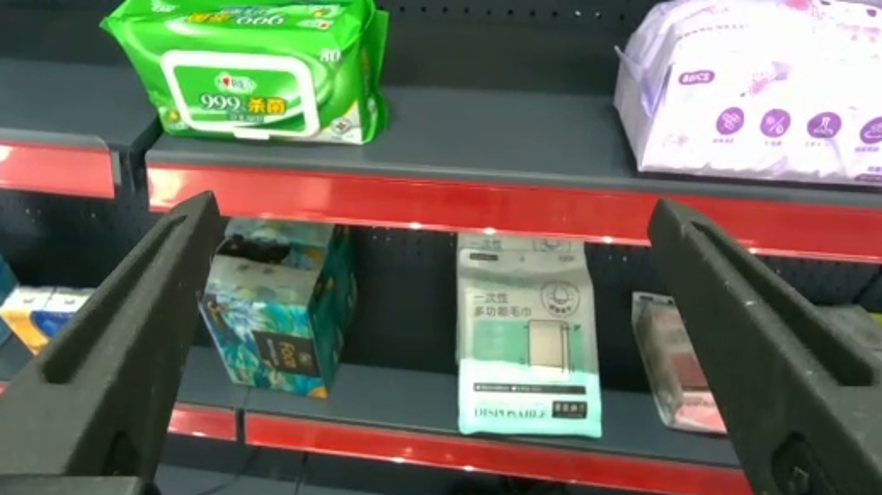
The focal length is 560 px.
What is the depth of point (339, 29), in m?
0.391
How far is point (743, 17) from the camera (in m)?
0.369
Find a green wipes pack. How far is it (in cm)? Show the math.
Pixel: (257, 67)
Endpoints: (135, 67), (380, 69)
Apparent span = sqrt((380 - 135)^2 + (69 - 67)^2) = 245 px
Real span ≈ 18.3 cm
Depth = focal length * real span / apparent span = 560 * 18.3 / 245 = 41.8 cm
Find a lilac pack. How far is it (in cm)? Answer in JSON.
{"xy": [777, 87], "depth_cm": 36.8}
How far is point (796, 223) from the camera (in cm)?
40.1
